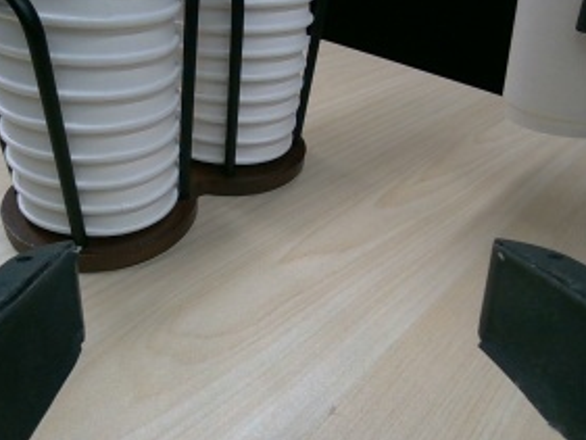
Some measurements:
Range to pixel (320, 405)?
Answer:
It's roughly 6.9 in from the lens.
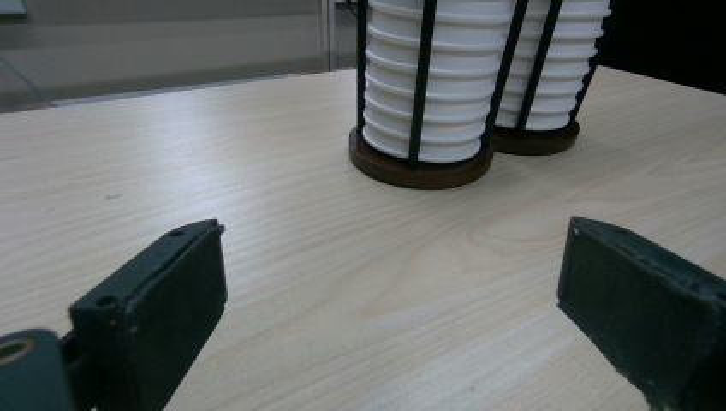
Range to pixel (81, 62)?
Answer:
It's roughly 47.0 in from the lens.
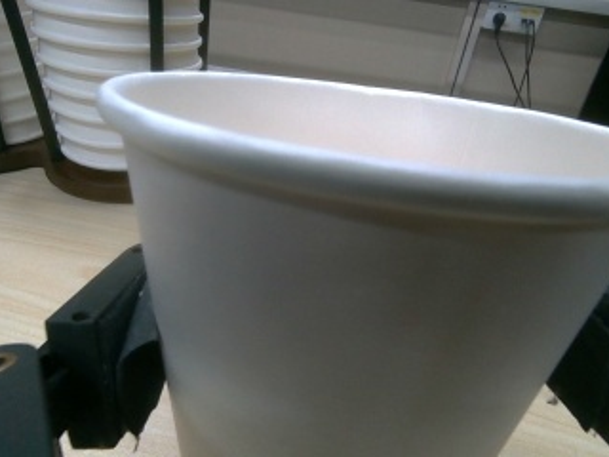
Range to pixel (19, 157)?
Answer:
It's roughly 9.9 in from the lens.
